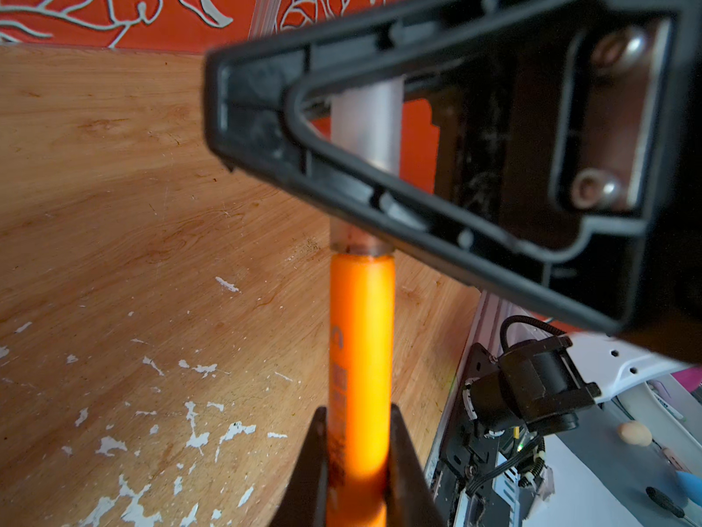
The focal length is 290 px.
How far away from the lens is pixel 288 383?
12.36 inches

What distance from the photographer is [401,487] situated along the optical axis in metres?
0.061

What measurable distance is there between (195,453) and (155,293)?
146mm

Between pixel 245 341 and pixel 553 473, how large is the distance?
1.461 feet

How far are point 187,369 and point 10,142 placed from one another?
0.297 m

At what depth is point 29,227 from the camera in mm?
275

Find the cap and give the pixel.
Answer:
(368,123)

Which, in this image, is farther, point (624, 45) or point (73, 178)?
point (73, 178)

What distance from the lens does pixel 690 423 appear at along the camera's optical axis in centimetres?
61.4

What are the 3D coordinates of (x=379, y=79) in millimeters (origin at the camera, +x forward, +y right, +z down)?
(51, 5, -30)

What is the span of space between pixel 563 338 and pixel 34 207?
1.813ft

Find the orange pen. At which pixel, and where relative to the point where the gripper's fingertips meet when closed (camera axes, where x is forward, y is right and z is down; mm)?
(361,347), offset (-32, 3, -31)

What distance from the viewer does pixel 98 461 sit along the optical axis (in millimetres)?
219

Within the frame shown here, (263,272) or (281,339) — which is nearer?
(281,339)

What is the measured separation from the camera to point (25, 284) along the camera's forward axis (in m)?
0.251

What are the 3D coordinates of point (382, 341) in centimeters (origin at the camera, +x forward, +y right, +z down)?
(6.6, 0.7, 1.6)

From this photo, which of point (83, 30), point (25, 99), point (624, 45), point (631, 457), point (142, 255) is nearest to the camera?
point (624, 45)

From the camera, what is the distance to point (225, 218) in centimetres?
38.9

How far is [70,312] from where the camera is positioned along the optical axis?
10.08 inches
